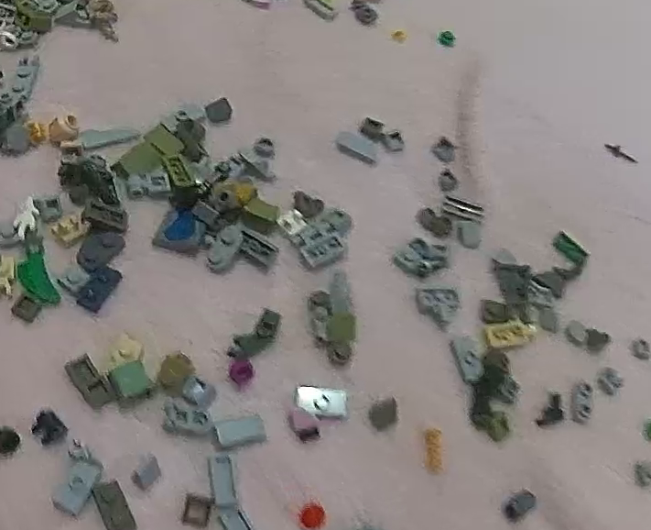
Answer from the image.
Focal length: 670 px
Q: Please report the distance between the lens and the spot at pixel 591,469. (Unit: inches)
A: 9.4in
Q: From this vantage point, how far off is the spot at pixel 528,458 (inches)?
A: 9.2in
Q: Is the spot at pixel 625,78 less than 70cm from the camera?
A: Yes
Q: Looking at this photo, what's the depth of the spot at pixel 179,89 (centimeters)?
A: 27.3cm
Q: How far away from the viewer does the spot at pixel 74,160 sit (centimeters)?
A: 24.2cm
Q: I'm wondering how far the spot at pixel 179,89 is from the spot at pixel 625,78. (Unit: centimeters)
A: 26.6cm
